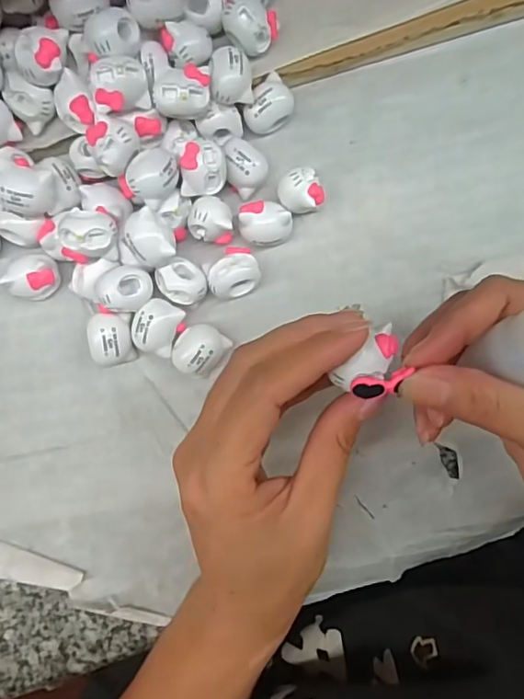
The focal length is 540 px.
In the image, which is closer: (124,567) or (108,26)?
(108,26)

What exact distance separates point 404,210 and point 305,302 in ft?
0.222

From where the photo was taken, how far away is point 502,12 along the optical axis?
271 millimetres

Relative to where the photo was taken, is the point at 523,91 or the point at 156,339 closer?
the point at 156,339

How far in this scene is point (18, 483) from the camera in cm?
25.8

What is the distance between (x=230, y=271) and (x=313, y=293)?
4.5 centimetres

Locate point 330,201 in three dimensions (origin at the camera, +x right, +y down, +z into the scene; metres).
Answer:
(0.034, -0.074, 0.272)

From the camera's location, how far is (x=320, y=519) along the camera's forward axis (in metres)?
0.188

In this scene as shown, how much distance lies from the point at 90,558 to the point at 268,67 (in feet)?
0.823

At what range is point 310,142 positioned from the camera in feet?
0.904

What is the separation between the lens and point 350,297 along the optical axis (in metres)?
0.267

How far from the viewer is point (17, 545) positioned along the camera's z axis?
25.6 centimetres

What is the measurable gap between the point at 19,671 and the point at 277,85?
0.302 m

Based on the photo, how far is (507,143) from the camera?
27.5 centimetres

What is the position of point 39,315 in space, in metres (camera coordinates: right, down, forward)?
(-0.109, -0.016, 0.266)

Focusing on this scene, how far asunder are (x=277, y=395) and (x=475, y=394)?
0.215 feet

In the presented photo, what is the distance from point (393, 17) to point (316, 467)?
22.2cm

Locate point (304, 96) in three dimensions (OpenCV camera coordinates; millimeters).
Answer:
(22, -130, 279)

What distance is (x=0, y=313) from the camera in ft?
0.882

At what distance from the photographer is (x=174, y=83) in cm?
23.6

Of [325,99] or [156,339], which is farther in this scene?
[325,99]
